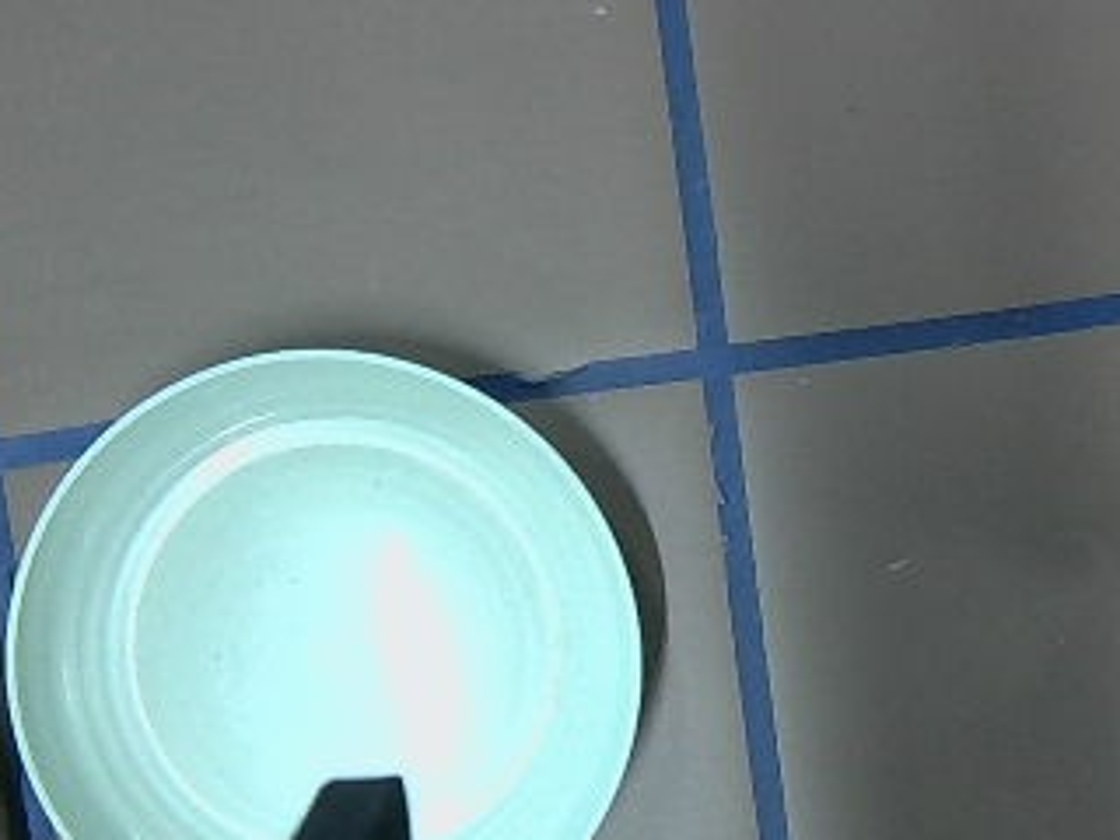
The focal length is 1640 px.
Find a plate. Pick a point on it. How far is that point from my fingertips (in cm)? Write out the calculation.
Where the fingertips would meet: pixel (902, 810), depth ≈ 15.9 cm
Plate: pixel (316, 568), depth ≈ 52.0 cm
Forward = object depth - fingertip depth = 52.0 - 15.9 = 36.1 cm
Right of the fingertips ≈ -16.0 cm
Down from the fingertips ≈ 1.1 cm
Total distance = sqrt(forward^2 + right^2 + down^2) = sqrt(36.1^2 + (-16.0)^2 + 1.1^2) = 39.5 cm
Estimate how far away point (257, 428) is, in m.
0.511
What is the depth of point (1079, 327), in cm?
52.5
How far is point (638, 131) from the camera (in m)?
0.518
